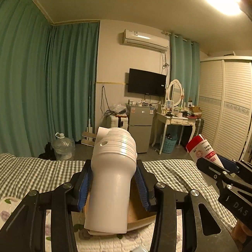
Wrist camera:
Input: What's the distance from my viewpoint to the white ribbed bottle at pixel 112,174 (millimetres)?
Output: That's 91 mm.
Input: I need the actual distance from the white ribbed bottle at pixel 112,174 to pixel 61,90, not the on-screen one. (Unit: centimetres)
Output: Somewhere around 221.2 cm.
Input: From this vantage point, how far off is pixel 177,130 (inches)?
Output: It's about 95.5 in away.
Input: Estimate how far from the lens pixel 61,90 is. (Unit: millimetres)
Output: Approximately 1862 mm.
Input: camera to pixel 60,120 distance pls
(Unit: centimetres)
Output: 199.5 cm from the camera.
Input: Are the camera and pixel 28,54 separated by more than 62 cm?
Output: Yes.
